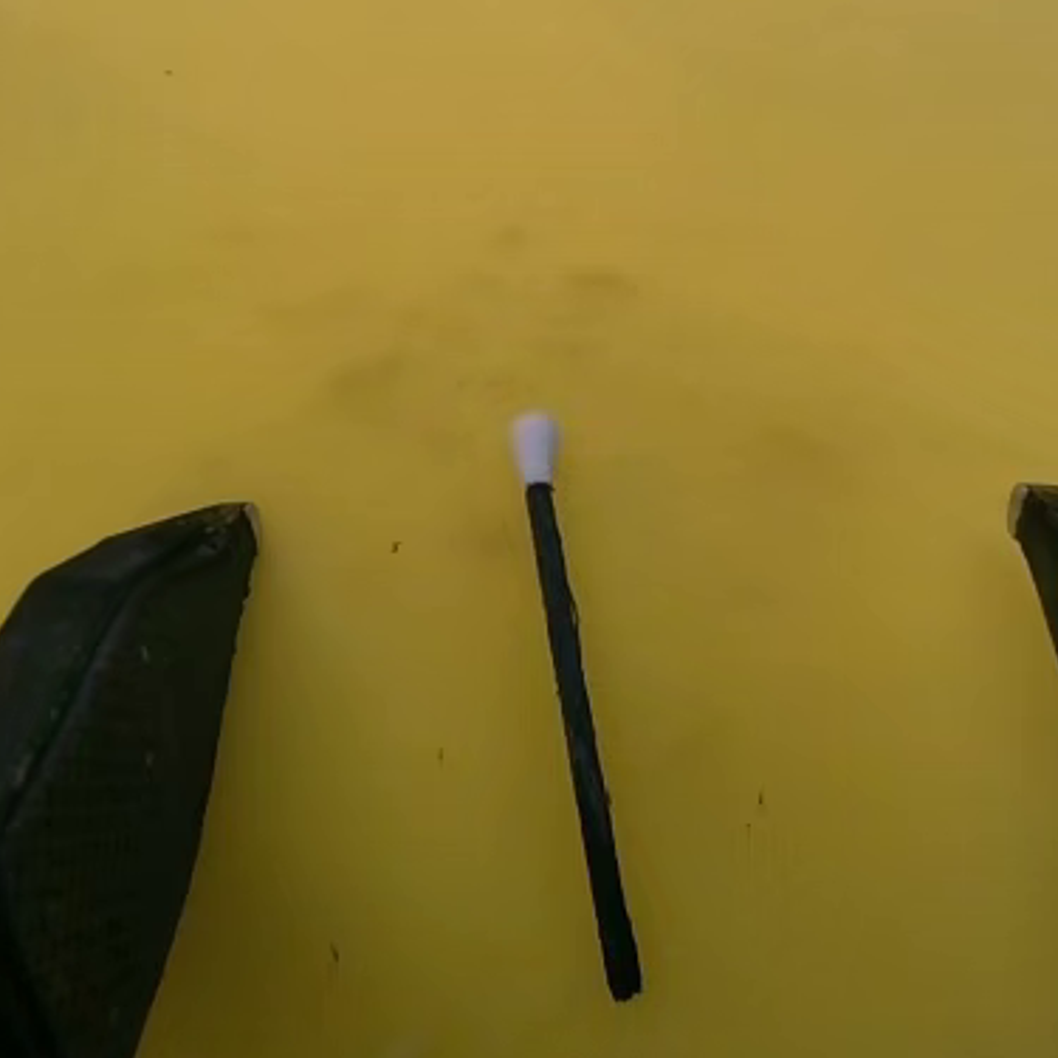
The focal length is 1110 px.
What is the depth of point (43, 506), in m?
0.102
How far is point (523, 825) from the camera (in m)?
0.094
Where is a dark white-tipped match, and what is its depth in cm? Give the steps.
Pixel: (574, 703)
Edges: (530, 413), (621, 1001)
Span in pixels = sqrt((621 - 530)^2 + (1001 - 413)^2) = 595 px
True span: about 5.5 cm
Distance = focal length * true span / span in pixels = 1110 * 5.5 / 595 = 10.3 cm
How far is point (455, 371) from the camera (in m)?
0.118
